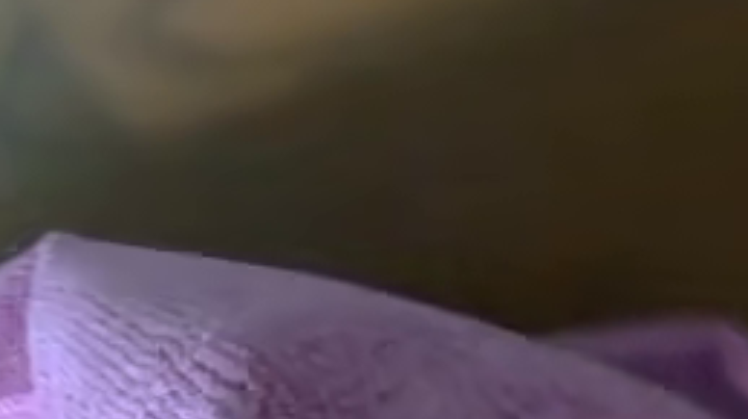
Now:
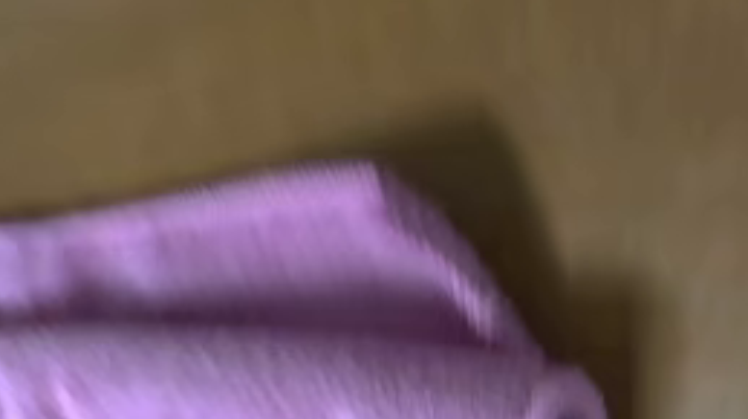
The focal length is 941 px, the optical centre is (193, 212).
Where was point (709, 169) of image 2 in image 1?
out of view
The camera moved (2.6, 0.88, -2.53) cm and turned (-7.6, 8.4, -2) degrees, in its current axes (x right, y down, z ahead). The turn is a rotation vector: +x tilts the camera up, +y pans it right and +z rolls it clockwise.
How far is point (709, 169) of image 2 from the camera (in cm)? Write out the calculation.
Match in image 1: out of view, so can't triangulate
Depth by eye ≈ 15.8 cm
